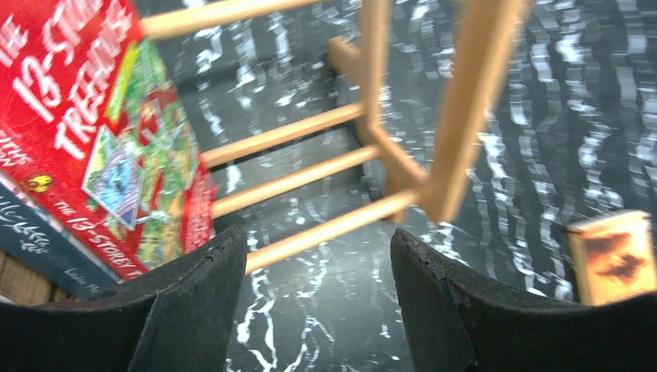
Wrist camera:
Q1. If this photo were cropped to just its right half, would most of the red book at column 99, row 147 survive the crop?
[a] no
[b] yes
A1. [a]

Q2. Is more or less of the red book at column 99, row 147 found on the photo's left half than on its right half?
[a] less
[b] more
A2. [b]

